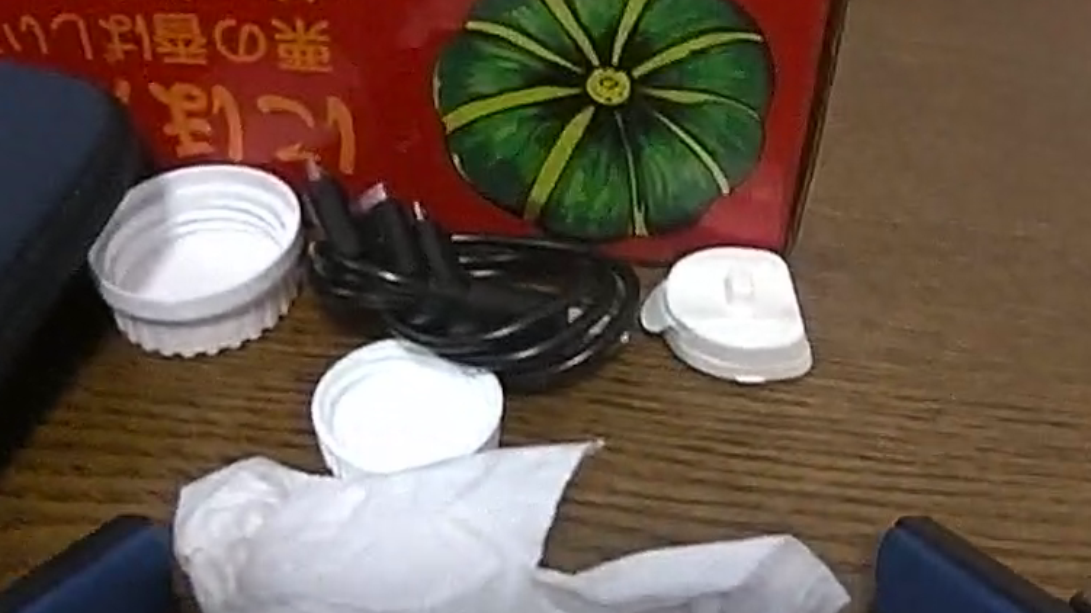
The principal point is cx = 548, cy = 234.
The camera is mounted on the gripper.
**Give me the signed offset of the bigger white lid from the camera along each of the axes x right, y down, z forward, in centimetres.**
(-6.0, -0.3, 19.2)

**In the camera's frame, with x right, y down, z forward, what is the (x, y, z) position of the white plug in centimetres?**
(3.5, 0.7, 18.7)

